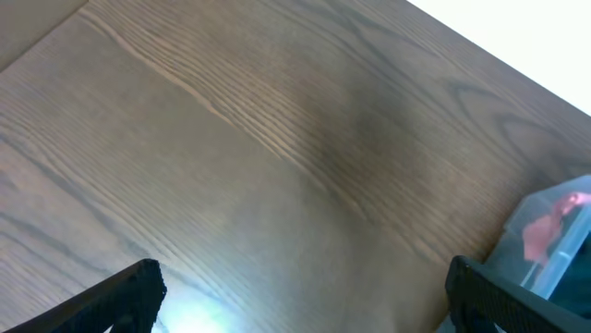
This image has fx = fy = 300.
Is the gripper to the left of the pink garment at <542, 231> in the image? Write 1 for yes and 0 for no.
1

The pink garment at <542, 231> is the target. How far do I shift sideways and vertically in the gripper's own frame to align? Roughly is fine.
11 inches to the right; 6 inches down

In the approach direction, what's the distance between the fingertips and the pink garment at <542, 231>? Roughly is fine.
Roughly 8 inches

